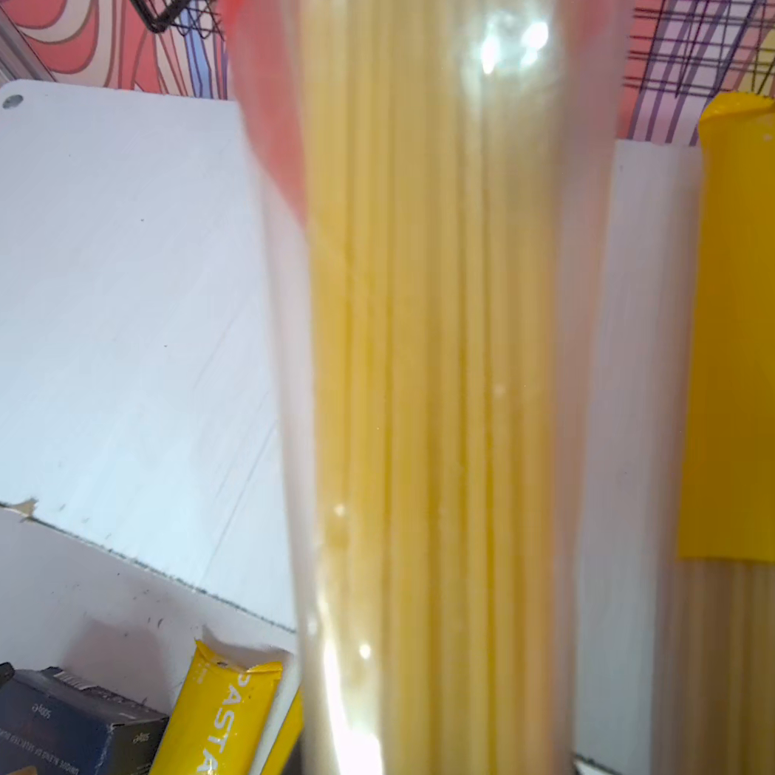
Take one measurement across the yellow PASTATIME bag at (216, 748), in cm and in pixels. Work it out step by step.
True size ≈ 7.9 cm
Edges: (166, 732), (253, 760)
Size in the image = √((253 − 166)² + (760 − 732)²) = 91 px
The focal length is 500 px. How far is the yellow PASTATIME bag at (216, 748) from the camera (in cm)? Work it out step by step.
Depth = focal length × true size ÷ size in the image = 500 × 7.9 ÷ 91 = 43.4 cm
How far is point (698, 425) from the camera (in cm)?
12.8
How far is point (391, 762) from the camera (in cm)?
5.3
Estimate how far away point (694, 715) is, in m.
0.105
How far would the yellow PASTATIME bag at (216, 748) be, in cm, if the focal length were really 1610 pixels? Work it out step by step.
Depth = focal length × true size ÷ size in the image = 1610 × 7.9 ÷ 91 = 139.8 cm
